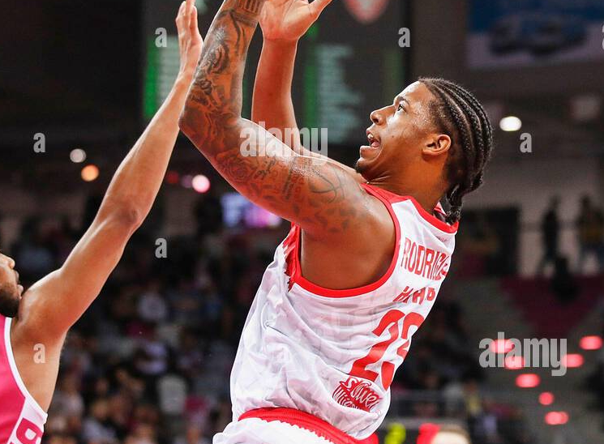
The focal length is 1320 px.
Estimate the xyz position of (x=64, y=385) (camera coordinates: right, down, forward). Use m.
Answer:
(-2.14, 1.47, 11.92)

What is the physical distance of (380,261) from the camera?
2997 mm

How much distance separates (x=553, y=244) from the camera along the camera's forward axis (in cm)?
1634

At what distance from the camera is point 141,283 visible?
1464 cm

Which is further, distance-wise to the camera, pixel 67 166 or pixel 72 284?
pixel 67 166

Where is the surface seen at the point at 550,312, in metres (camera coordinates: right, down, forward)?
(2.98, 1.08, 15.94)

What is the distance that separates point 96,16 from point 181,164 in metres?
2.65

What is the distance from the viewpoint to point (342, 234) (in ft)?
9.67

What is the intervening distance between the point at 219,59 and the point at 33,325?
0.82m

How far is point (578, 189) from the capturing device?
2013cm

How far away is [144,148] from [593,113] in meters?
14.5

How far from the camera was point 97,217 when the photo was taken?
3.44m

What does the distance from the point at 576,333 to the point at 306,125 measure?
414 cm

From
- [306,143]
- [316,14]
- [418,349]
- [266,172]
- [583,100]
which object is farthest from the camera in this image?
[583,100]

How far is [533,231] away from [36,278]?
7.62 meters

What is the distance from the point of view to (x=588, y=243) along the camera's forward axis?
16.2 m

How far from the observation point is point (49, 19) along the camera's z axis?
17831 millimetres

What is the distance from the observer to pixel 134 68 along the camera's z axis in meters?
18.8

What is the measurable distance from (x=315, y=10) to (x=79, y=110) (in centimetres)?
1620

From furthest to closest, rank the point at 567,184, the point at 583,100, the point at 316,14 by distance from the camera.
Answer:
the point at 567,184, the point at 583,100, the point at 316,14

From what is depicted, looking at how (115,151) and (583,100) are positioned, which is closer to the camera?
(583,100)

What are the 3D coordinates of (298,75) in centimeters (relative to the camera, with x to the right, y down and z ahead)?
(-3, -151, 1363)

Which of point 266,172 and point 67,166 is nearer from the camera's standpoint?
point 266,172
